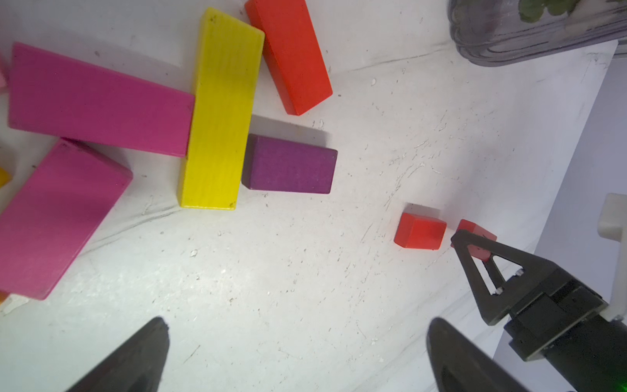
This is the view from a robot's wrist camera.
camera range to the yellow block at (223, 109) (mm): 126
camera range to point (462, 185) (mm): 304
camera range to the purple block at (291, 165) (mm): 156
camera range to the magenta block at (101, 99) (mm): 98
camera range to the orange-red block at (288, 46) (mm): 136
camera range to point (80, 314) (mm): 127
